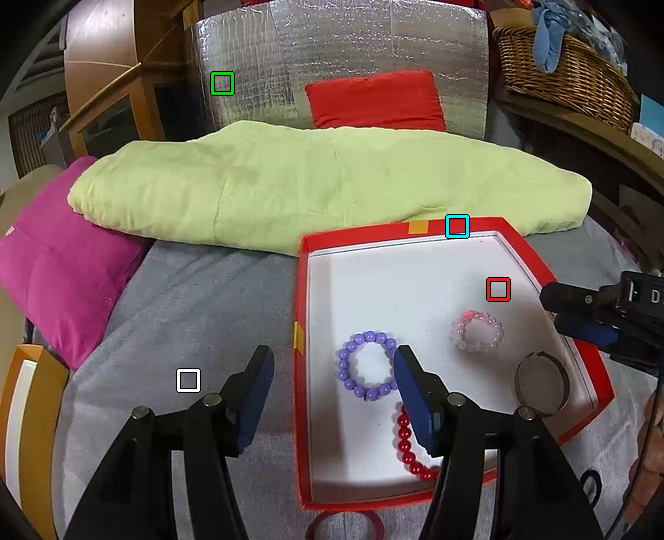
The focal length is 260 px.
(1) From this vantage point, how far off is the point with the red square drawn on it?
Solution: 22.7 centimeters
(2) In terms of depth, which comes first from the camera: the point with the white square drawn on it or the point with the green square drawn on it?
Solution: the point with the white square drawn on it
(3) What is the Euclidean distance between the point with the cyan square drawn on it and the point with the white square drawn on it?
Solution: 33.9 centimeters
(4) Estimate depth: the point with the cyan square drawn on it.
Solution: 28.2 centimeters
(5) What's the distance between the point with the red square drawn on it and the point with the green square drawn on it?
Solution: 92.9 centimeters
